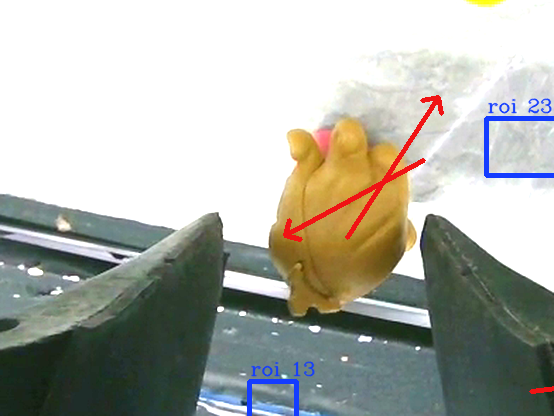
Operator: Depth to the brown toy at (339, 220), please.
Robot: approximately 141 millimeters
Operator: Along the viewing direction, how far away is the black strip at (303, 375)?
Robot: approximately 251 millimeters
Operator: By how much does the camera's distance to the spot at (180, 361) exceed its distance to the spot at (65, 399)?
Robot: approximately 44 millimeters
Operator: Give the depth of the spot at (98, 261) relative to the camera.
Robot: approximately 247 millimeters
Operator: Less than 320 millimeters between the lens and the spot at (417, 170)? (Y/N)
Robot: Y
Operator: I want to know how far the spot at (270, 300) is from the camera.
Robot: approximately 235 millimeters
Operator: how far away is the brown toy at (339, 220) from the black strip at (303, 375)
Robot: approximately 131 millimeters
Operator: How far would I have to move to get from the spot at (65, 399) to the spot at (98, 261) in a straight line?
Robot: approximately 182 millimeters
